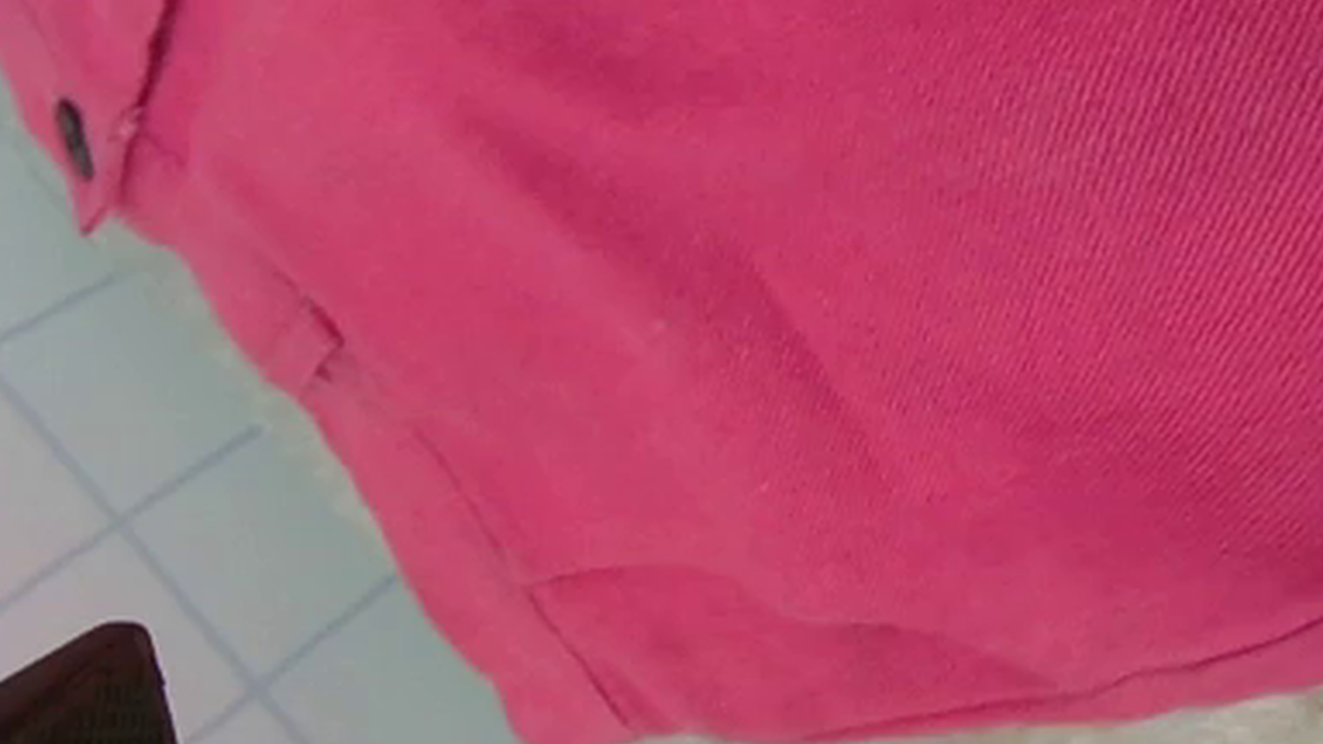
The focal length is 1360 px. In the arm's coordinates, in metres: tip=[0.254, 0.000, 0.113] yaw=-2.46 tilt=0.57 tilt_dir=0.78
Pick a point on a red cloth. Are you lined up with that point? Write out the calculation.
Red cloth: pixel (1000, 53)
Where the gripper would land: (1242, 140)
Gap right in the image ~ -0.033 m
Gap up in the image ~ 0.005 m
Image right, in the arm's axes = (cos(yaw), sin(yaw)) = (cos(-2.46), sin(-2.46)) = (-0.777, -0.630)
Image up, in the arm's axes = (-sin(yaw), cos(yaw)) = (0.630, -0.777)
Move = gap right * image right + gap up * image up = -0.033 * (-0.777, -0.630) + 0.005 * (0.630, -0.777) = (0.029, 0.017) m
New position = tip + move = (0.254, 0.000) + (0.029, 0.017) = (0.283, 0.017) m
Length of the move = sqrt(0.029**2 + 0.017**2) = 0.034 m
Lined up (within 0.02 m)? 0.034 >= 0.02, so no
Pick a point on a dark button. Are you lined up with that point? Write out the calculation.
Dark button: pixel (67, 111)
Where the gripper would land: (1242, 140)
Gap right in the image ~ -0.273 m
Gap up in the image ~ -0.058 m, after correcting for the viewing angle (in raw pixels, the point is above the landing spot)
Image right, in the arm's axes = (cos(yaw), sin(yaw)) = (cos(-2.46), sin(-2.46)) = (-0.777, -0.630)
Image up, in the arm's axes = (-sin(yaw), cos(yaw)) = (0.630, -0.777)
Move = gap right * image right + gap up * image up = -0.273 * (-0.777, -0.630) + (-0.058) * (0.630, -0.777) = (0.176, 0.217) m
New position = tip + move = (0.254, 0.000) + (0.176, 0.217) = (0.430, 0.217) m
Length of the move = sqrt(0.176**2 + 0.217**2) = 0.279 m
Lined up (within 0.02 m)? 0.279 >= 0.02, so no
